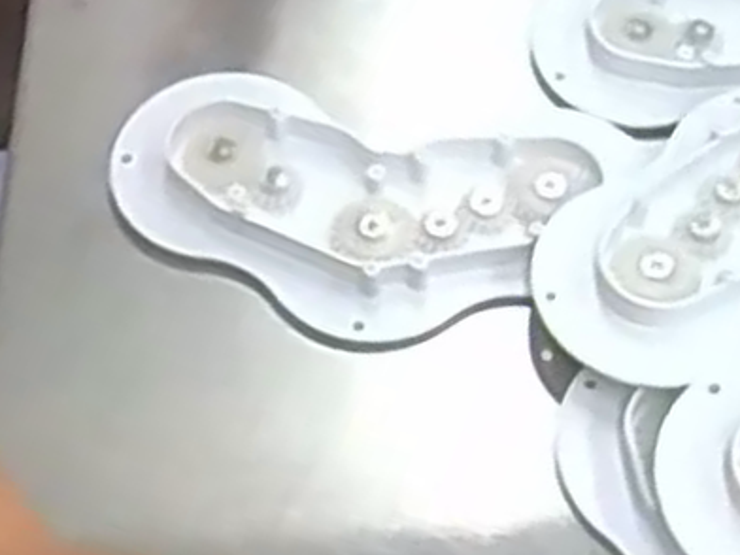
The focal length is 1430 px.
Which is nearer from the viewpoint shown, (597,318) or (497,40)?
(597,318)

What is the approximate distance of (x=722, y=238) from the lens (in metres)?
0.37

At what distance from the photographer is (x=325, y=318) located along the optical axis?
1.256 ft

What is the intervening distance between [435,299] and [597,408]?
53 millimetres

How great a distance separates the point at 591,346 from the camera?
0.36m

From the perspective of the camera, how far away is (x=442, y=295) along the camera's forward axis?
1.266ft

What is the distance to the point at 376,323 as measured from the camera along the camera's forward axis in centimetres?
38.3

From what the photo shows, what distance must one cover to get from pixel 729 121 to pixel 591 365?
8.4 cm

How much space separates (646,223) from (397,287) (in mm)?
68

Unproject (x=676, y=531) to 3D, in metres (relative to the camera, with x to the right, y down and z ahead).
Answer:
(0.072, 0.059, 0.333)

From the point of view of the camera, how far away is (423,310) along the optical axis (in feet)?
1.27

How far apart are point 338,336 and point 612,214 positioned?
0.261ft

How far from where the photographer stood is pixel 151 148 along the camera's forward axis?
40.1 centimetres

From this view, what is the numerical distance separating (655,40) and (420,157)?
0.09 metres

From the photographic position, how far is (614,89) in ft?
1.37

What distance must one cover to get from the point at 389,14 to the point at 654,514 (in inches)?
7.07

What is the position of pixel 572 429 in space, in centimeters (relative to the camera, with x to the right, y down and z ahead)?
(5.3, 3.9, 37.0)

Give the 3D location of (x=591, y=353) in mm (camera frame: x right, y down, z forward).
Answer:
(56, 19, 360)

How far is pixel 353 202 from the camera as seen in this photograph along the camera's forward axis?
397 millimetres
